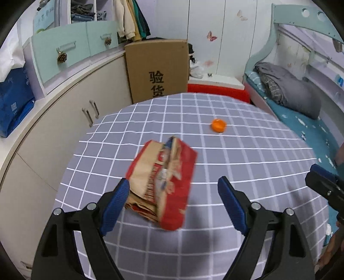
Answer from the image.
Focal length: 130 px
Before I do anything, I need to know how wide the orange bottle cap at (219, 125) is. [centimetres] 3.2 cm.
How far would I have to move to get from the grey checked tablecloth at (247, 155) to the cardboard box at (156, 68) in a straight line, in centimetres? 86.3 cm.
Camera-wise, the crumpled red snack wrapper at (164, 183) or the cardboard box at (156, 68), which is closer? The crumpled red snack wrapper.
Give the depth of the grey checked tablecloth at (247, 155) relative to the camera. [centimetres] 21.5 cm.
